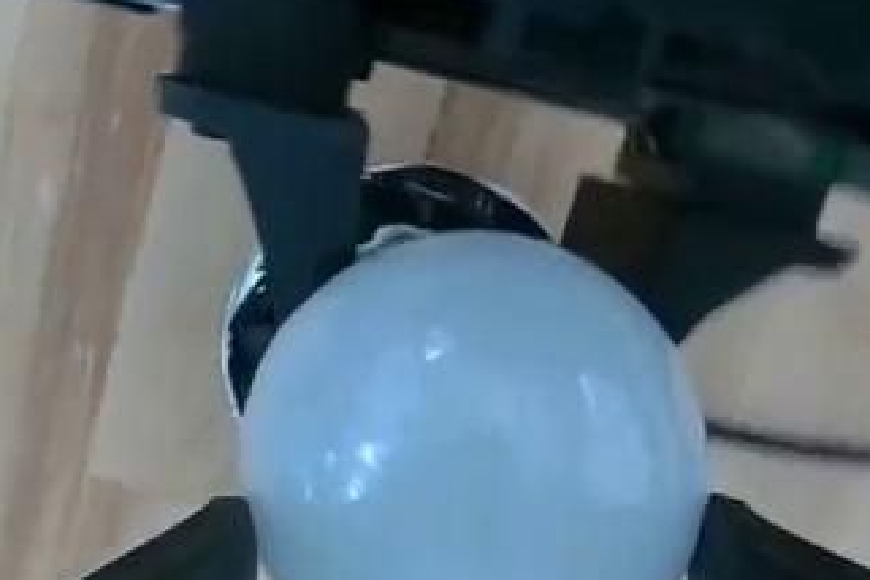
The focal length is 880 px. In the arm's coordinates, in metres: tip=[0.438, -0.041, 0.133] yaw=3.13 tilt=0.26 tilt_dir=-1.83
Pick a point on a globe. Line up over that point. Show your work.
Globe: at (470, 451)
Going straight down, the gripper lands at: (477, 536)
Offset right in the image ≈ -0.002 m
Offset up in the image ≈ 0.013 m
Image right, in the arm's axes = (cos(yaw), sin(yaw)) = (cos(3.13), sin(3.13)) = (-1.000, 0.012)
Image up, in the arm's axes = (-sin(yaw), cos(yaw)) = (-0.012, -1.000)
Move = offset right * image right + offset up * image up = -0.002 * (-1.000, 0.012) + 0.013 * (-0.012, -1.000) = (0.002, -0.013) m
New position = tip + move = (0.438, -0.041) + (0.002, -0.013) = (0.440, -0.054) m
Length of the move = sqrt(0.002^2 + (-0.013)^2) = 0.013 m
Lined up before the move (within 0.02 m)? 0.013 < 0.02, so yes
